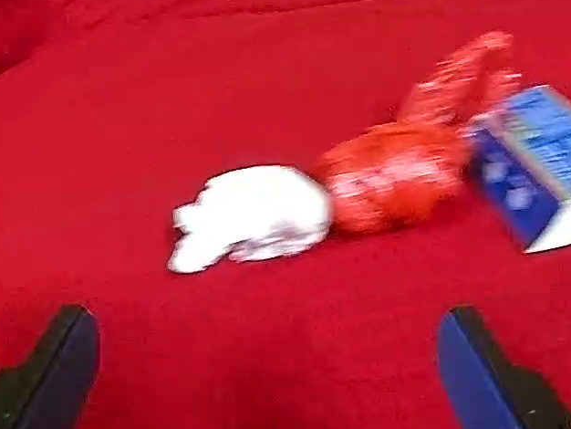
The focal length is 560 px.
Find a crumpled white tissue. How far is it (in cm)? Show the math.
Pixel: (248, 222)
Endpoints: (174, 228), (331, 200)
Size in the image = √((331 − 174)² + (228 − 200)²) = 159 px
Actual size ≈ 7.9 cm
Distance = focal length × actual size ÷ size in the image = 560 × 7.9 ÷ 159 = 27.8 cm
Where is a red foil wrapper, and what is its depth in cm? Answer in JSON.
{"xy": [393, 170], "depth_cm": 27.7}
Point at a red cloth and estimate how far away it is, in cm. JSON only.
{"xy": [82, 125], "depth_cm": 40.3}
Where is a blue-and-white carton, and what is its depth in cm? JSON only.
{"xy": [549, 167], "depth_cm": 26.1}
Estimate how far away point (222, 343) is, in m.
0.254
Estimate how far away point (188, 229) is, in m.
0.270
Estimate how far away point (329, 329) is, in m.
0.254
